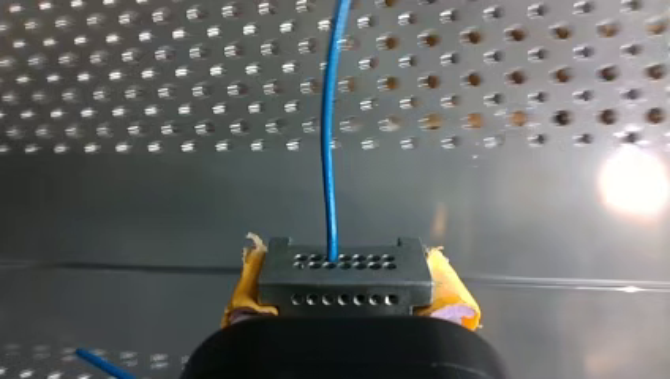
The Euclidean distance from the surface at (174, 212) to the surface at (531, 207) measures 18.8 cm.
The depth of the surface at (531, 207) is 23.1 cm.
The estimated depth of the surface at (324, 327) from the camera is 8.0 cm.
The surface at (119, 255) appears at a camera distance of 27.5 cm.
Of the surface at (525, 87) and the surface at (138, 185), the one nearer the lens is the surface at (525, 87).
